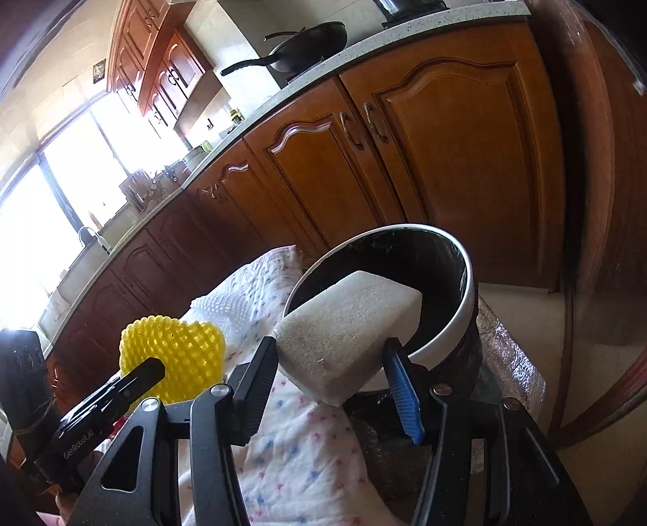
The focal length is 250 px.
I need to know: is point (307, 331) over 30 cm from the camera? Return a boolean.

false

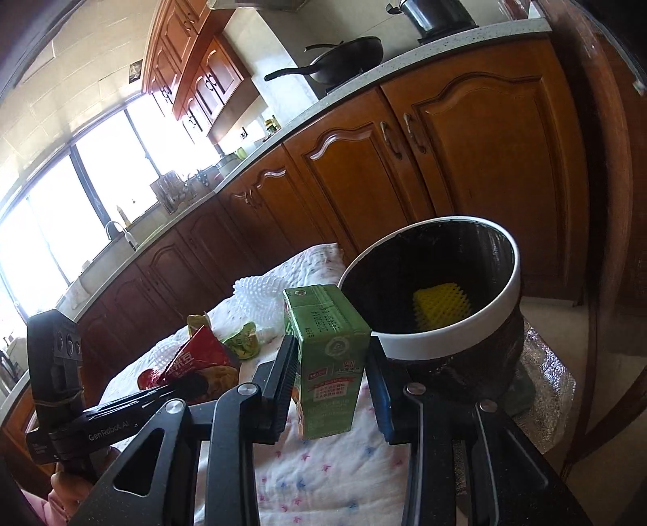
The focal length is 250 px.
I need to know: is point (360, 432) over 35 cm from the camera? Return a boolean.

false

